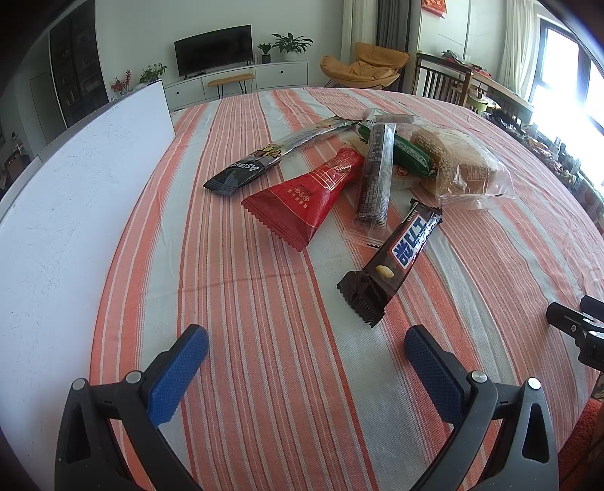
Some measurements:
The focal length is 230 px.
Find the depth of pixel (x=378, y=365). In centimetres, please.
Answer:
10.2 centimeters
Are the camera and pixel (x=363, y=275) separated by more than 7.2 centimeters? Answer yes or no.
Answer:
Yes
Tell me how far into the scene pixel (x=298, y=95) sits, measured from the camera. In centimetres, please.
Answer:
38.7 centimeters
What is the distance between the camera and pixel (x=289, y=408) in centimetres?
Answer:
9.1 centimeters
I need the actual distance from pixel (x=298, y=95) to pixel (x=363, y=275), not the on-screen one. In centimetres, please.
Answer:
43.9 centimeters
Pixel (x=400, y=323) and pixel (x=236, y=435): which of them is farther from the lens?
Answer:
Pixel (x=400, y=323)
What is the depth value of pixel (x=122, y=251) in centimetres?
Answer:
14.6 centimeters
